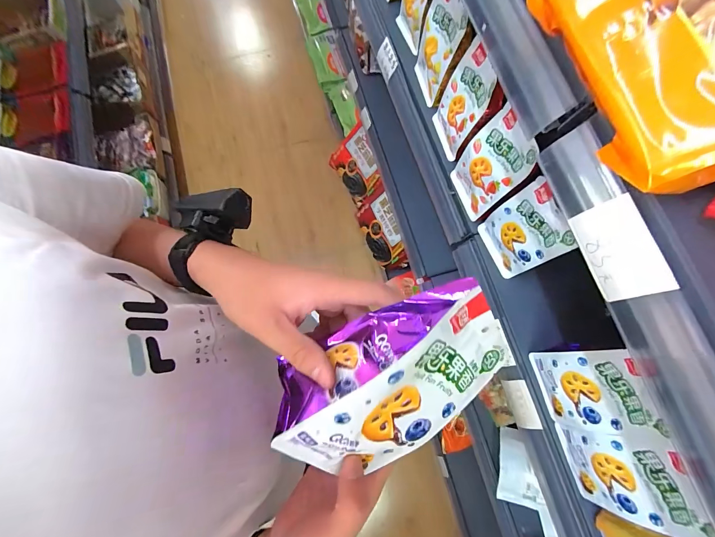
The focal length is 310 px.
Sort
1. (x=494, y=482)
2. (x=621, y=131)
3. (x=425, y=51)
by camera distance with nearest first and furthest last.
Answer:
(x=621, y=131), (x=425, y=51), (x=494, y=482)

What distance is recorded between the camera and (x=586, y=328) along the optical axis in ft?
1.42

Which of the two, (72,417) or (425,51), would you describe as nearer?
(72,417)

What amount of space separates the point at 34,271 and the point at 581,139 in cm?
36.5

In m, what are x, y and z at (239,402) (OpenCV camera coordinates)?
(-0.091, 0.104, 0.244)

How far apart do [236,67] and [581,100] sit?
2644 mm

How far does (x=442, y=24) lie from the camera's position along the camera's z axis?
0.48 metres

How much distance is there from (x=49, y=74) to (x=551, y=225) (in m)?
1.75

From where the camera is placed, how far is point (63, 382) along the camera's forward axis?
0.15m

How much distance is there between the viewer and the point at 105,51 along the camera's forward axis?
1.51 metres

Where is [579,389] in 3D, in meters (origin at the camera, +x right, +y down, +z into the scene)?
(0.278, 0.151, 0.391)

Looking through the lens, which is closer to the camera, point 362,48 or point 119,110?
point 362,48

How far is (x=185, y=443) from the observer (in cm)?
19.4

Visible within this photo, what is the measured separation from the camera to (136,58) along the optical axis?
161.2 centimetres

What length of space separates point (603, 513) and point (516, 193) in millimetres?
429

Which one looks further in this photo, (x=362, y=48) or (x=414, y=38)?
(x=362, y=48)

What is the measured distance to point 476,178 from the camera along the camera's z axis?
47.2cm

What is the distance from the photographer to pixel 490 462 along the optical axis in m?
0.79

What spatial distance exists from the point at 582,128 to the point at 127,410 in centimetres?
35.6

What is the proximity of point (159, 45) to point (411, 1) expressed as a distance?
2.02m

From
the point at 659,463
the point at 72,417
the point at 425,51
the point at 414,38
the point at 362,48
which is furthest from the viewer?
the point at 362,48

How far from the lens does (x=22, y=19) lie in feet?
3.83

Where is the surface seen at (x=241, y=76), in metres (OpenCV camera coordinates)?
(-0.850, -1.415, 2.313)
